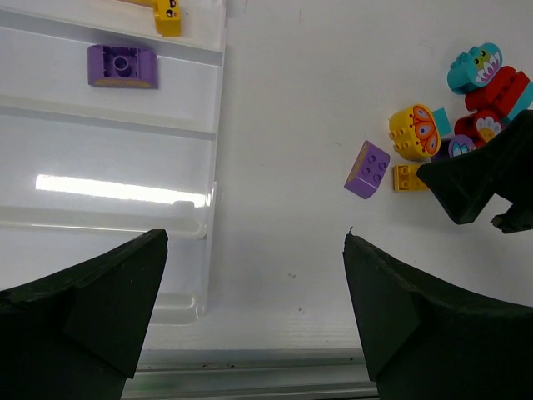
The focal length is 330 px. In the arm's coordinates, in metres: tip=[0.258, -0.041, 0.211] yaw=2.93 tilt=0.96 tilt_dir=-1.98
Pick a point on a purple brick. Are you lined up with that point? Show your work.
Purple brick: pixel (372, 162)
Going straight down, the gripper lands at: (210, 228)
Offset right in the image ≈ 0.179 m
Offset up in the image ≈ 0.076 m
Image right, in the arm's axes = (cos(yaw), sin(yaw)) = (cos(2.93), sin(2.93)) = (-0.978, 0.210)
Image up, in the arm's axes = (-sin(yaw), cos(yaw)) = (-0.210, -0.978)
Move = offset right · image right + offset up · image up = 0.179 · (-0.978, 0.210) + 0.076 · (-0.210, -0.978) = (-0.191, -0.037) m
Target = tip + move = (0.258, -0.041) + (-0.191, -0.037) = (0.067, -0.078) m
Length of the move = √((-0.191)² + (-0.037)²) = 0.195 m
Lined up (within 0.02 m)? 0.195 ≥ 0.02, so no
